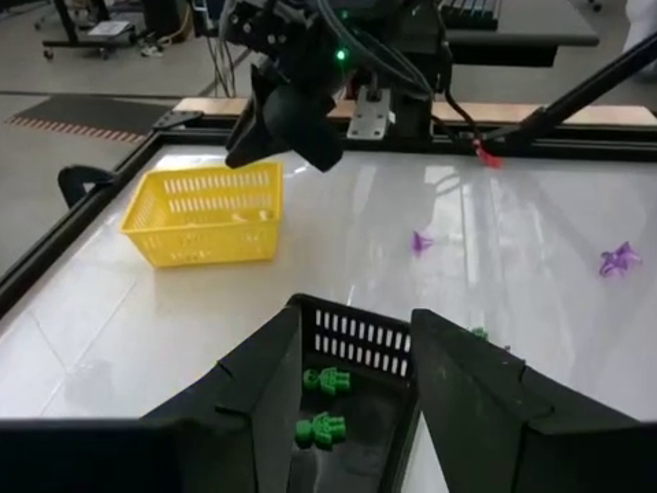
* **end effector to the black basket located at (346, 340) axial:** 19.4 centimeters
